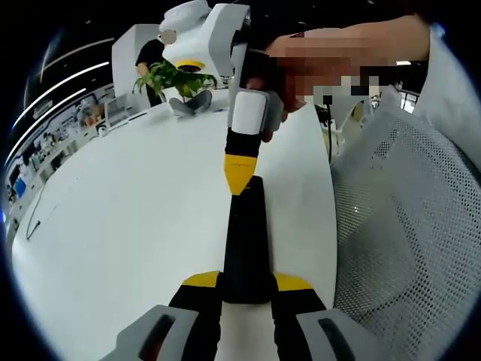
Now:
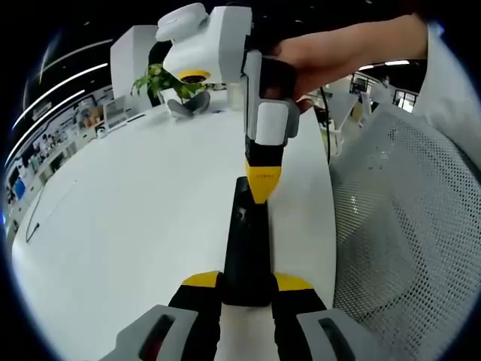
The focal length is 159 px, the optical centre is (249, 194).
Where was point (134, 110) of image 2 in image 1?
[135, 108]
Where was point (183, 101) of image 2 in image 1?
[184, 99]
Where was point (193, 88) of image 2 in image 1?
[195, 87]
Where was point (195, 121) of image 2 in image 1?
[197, 120]
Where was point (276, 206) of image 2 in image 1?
[275, 205]
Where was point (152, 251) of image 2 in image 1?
[155, 248]
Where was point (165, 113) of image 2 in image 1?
[167, 112]
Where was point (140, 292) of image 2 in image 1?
[141, 289]
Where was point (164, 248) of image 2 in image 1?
[166, 245]
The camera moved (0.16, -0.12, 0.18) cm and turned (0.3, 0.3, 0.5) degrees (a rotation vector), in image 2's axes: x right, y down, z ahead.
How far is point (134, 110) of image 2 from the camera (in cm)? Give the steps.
Match in image 1: (135, 108)
Lens distortion: too large to triangulate
Depth ≈ 191.6 cm
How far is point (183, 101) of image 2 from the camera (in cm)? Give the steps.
Match in image 1: (184, 99)
Lens distortion: too large to triangulate
Depth ≈ 53.2 cm
